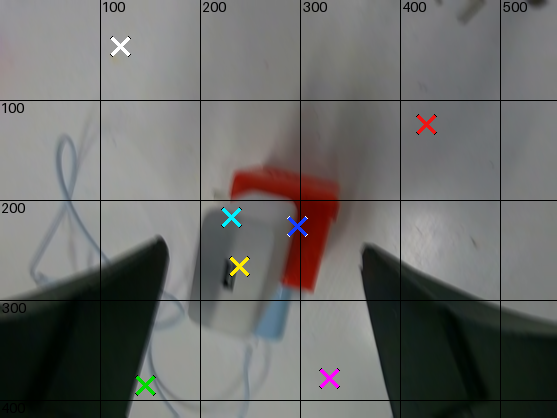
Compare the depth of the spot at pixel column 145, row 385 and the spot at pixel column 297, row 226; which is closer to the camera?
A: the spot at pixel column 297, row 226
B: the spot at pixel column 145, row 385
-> A
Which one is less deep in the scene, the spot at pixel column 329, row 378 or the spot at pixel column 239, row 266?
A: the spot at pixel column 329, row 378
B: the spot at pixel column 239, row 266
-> B
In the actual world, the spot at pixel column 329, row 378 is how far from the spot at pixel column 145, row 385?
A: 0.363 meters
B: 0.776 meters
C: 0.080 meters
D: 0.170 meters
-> D
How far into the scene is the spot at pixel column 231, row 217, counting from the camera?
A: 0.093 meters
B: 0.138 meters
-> B
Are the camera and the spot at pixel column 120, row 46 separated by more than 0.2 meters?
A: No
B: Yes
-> B
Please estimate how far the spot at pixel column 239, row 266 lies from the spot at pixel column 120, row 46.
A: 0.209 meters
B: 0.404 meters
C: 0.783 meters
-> A
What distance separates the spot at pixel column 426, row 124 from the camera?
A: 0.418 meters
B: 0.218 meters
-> B
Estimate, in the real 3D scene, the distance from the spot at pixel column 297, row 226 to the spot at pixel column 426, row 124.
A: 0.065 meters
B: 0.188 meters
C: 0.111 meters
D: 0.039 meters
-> C
